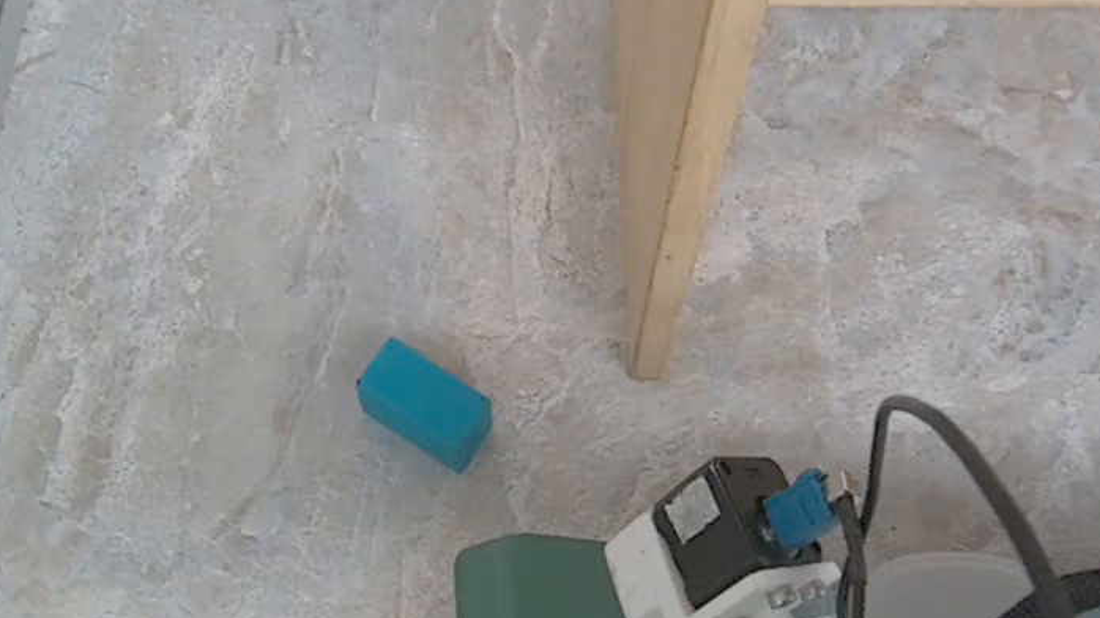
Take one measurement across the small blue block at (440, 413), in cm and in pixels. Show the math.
Real size ≈ 5.3 cm
Endpoints: (368, 367), (482, 441)
Apparent size = √((482 − 368)² + (441 − 367)²) = 136 px
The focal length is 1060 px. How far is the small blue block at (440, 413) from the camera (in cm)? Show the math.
Distance = focal length × real size ÷ apparent size = 1060 × 5.3 ÷ 136 = 41.3 cm
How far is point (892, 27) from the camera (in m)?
0.51
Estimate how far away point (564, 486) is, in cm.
42.5
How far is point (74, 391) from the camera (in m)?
0.44
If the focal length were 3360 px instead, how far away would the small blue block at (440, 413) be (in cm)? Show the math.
Distance = focal length × real size ÷ apparent size = 3360 × 5.3 ÷ 136 = 130.9 cm
